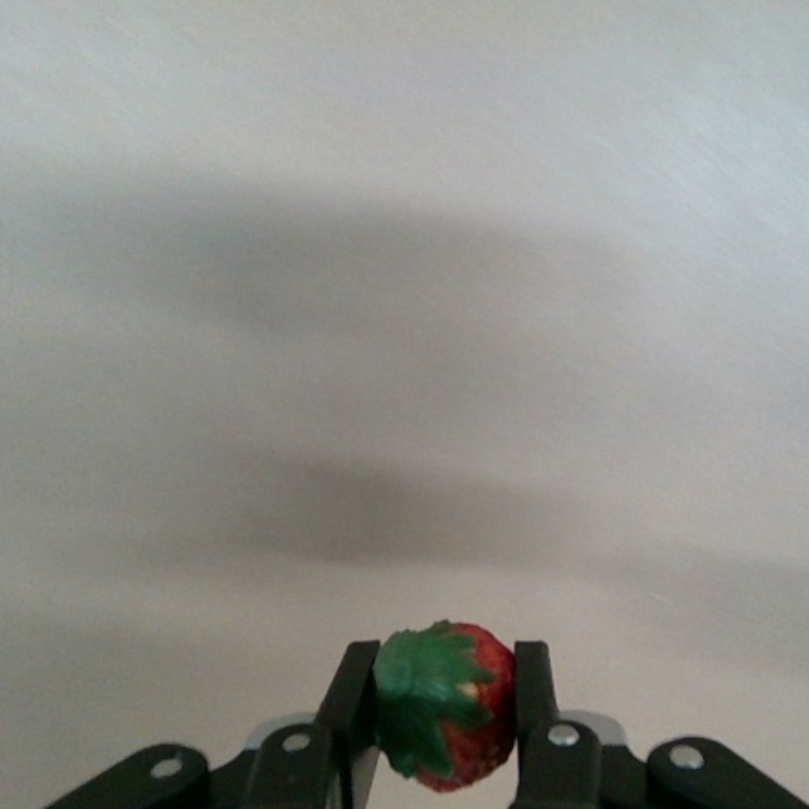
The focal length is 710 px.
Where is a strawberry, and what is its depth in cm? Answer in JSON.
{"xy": [446, 674], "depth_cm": 13.6}
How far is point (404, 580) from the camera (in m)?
0.25
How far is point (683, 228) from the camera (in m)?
0.21
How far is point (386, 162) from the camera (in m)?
0.21
